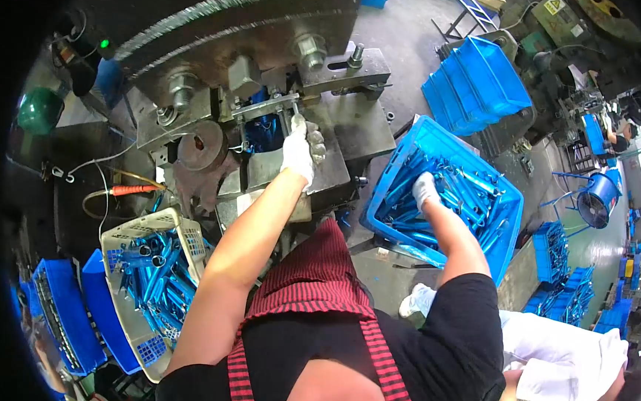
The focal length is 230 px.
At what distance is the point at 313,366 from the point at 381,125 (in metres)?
0.541

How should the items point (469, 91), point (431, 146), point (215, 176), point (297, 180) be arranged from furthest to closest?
point (469, 91) → point (431, 146) → point (215, 176) → point (297, 180)

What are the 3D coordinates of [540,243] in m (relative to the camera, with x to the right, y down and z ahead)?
(1.724, 0.333, 1.134)

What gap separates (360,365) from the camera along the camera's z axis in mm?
177

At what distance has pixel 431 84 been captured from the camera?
133.4 cm

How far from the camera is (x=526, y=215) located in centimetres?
149.2

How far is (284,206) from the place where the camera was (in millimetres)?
356

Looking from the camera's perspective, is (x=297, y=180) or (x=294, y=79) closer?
(x=297, y=180)

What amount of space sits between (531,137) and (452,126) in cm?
119.3

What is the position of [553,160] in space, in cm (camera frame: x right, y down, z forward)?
(264.6, -50.9, 153.1)

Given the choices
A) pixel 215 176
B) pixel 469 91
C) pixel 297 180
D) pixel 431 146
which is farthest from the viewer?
pixel 469 91

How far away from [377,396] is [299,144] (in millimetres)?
367

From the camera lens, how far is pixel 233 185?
0.462 meters

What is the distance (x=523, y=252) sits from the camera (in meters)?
1.196

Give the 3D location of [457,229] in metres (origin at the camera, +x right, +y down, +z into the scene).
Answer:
(0.242, 0.051, 0.347)

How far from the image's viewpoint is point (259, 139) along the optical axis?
125.8 cm

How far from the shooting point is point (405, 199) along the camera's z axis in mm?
664

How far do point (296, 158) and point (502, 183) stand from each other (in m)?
0.661

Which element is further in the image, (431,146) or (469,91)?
(469,91)

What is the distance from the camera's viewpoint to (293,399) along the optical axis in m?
0.140

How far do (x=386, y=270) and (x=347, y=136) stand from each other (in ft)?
3.149

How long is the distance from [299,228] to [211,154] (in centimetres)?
93.1
